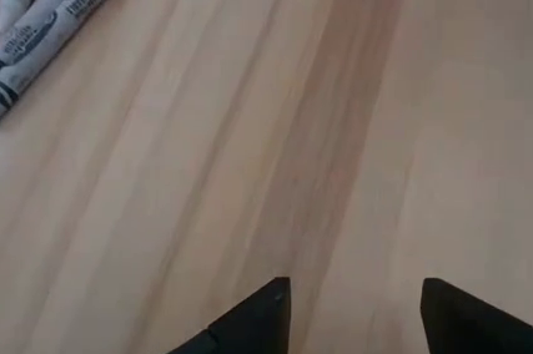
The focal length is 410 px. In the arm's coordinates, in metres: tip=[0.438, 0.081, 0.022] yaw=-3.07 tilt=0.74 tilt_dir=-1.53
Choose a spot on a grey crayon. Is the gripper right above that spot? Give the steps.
Grey crayon: pixel (15, 44)
Spot straight below the gripper: (357, 313)
Gap right in the picture ≈ -0.123 m
Gap up in the picture ≈ 0.093 m
Picture right, in the arm's axes = (cos(yaw), sin(yaw)) = (cos(-3.07), sin(-3.07)) = (-0.997, -0.072)
Picture up, in the arm's axes = (-sin(yaw), cos(yaw)) = (0.072, -0.997)
Move = gap right × picture right + gap up × picture up = -0.123 × (-0.997, -0.072) + 0.093 × (0.072, -0.997) = (0.129, -0.084) m
New position = tip + move = (0.438, 0.081) + (0.129, -0.084) = (0.567, -0.003) m
Distance to move = √(0.129² + (-0.084)²) = 0.154 m
Lined up (within 0.02 m)? 0.154 ≥ 0.02, so no
